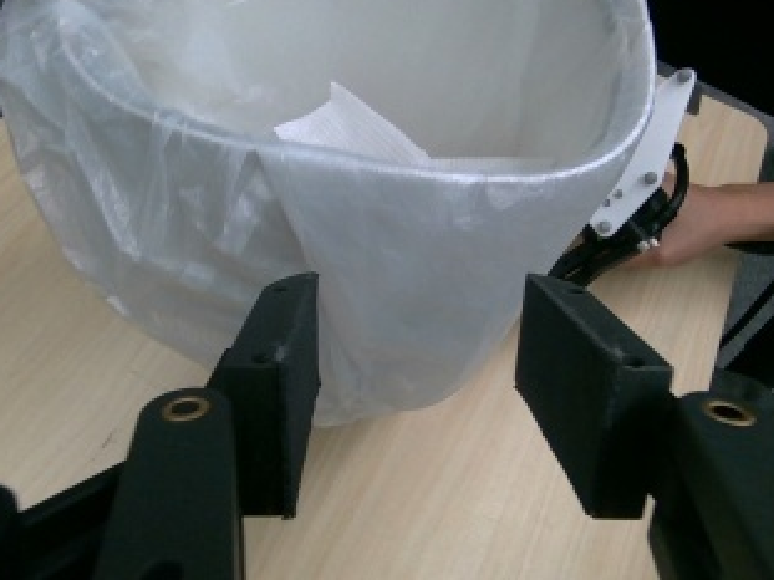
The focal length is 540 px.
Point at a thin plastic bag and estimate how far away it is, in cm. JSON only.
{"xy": [165, 80], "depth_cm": 22.4}
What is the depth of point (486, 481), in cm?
35.2
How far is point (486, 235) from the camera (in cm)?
16.5
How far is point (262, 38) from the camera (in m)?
0.287
